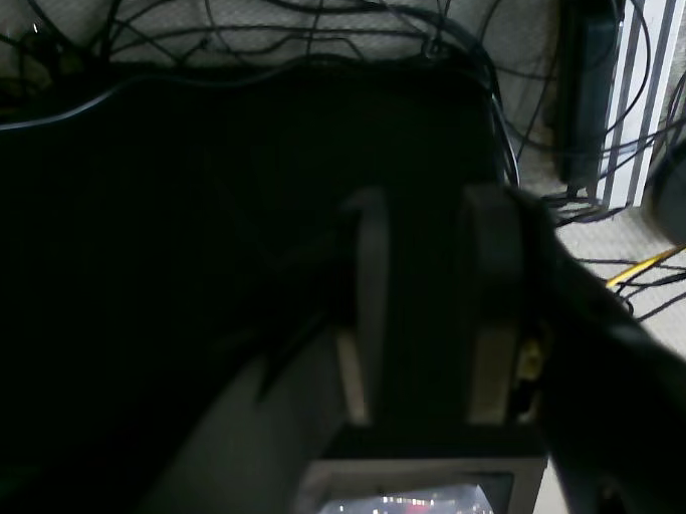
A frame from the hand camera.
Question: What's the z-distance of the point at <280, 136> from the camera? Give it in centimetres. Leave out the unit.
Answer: 50.1

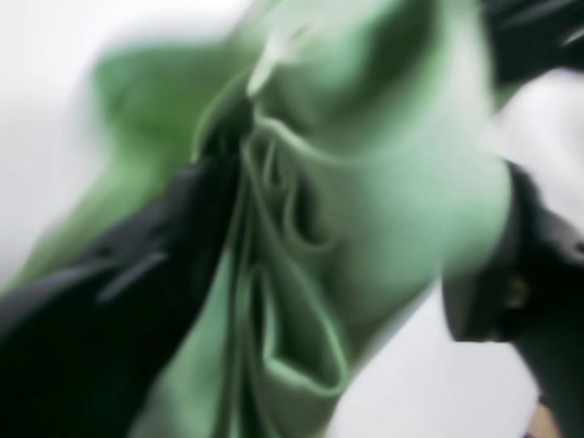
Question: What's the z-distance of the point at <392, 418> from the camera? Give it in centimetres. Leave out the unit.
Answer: 21.4

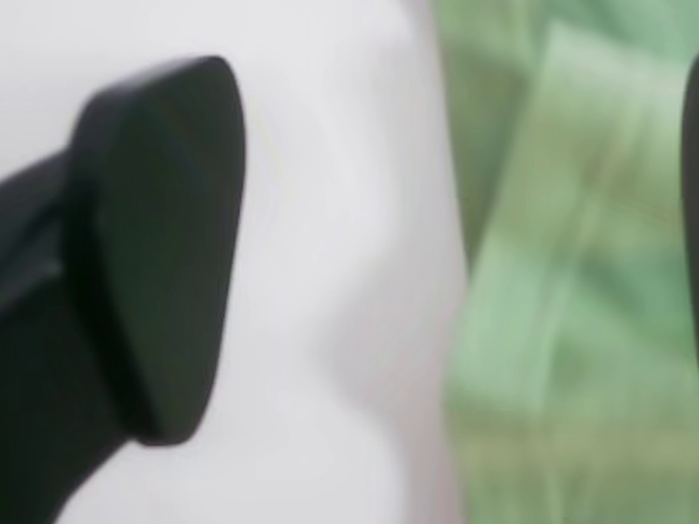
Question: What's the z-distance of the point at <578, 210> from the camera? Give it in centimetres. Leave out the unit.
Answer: 18.8

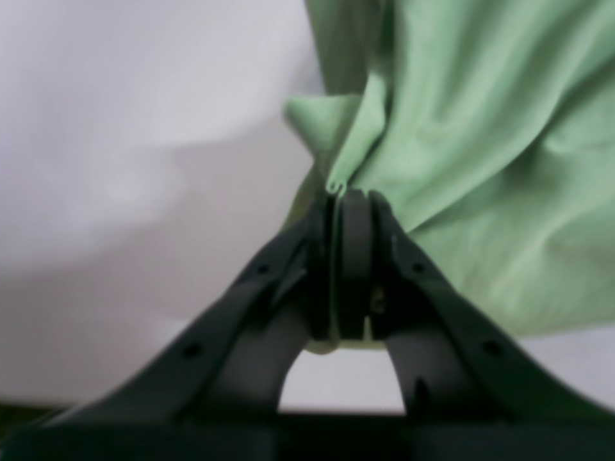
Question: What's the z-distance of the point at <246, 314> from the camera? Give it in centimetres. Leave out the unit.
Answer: 7.2

